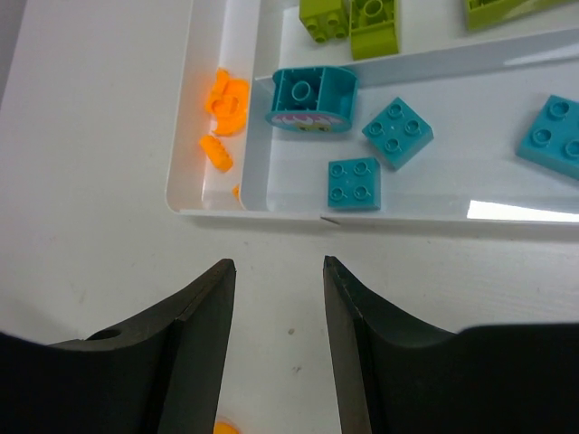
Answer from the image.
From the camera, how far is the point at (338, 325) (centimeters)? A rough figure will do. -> Approximately 11 centimeters.
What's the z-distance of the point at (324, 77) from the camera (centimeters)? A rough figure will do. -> Approximately 23 centimeters.
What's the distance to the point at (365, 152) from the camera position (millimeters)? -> Approximately 253 millimeters.
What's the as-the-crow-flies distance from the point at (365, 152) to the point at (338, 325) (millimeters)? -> Approximately 170 millimeters.
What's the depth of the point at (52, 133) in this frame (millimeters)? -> Approximately 445 millimeters.
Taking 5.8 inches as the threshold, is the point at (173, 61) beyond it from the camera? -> Yes.
